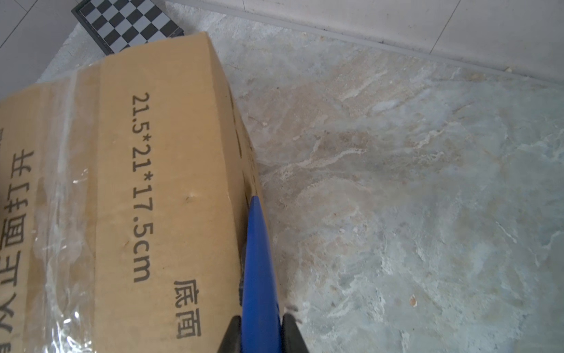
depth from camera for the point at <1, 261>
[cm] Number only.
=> 11.3
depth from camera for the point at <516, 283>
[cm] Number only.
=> 26.6
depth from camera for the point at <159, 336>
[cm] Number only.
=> 10.3
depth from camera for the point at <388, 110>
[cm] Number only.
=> 34.9
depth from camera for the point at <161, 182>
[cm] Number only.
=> 13.3
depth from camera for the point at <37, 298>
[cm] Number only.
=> 10.5
